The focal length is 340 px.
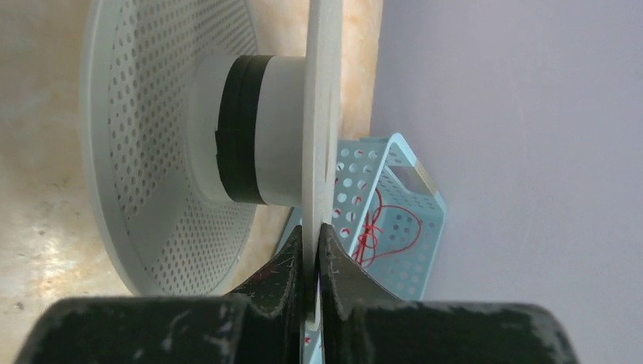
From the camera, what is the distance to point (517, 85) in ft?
1.30

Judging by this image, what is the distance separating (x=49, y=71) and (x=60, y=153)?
42 mm

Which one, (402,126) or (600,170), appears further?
(402,126)

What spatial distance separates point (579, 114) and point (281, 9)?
0.33 metres

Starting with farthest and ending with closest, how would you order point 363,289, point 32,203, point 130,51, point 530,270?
point 530,270 > point 32,203 > point 130,51 > point 363,289

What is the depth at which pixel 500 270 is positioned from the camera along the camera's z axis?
0.42 m

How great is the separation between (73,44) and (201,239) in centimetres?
12.6

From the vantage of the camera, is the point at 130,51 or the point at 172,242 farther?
the point at 172,242

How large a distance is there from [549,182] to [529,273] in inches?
4.27

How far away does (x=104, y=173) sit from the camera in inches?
4.23

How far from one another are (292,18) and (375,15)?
0.484 ft

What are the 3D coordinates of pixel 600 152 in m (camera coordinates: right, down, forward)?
(0.293, -0.031, 0.352)

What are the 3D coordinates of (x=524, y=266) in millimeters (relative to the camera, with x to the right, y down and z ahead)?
(241, 100, 399)

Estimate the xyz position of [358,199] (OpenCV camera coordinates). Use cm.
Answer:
(3.2, 1.5, 29.6)

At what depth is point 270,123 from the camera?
5.97 inches

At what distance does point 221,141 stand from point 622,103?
401mm

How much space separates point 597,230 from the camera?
35.6 cm

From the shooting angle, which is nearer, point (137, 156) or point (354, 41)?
point (137, 156)

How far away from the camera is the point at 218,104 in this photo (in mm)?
154

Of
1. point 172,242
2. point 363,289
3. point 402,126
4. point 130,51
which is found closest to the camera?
point 363,289

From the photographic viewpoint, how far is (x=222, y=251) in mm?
189

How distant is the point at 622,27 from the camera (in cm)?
33.6

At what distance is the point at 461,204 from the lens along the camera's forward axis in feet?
1.45
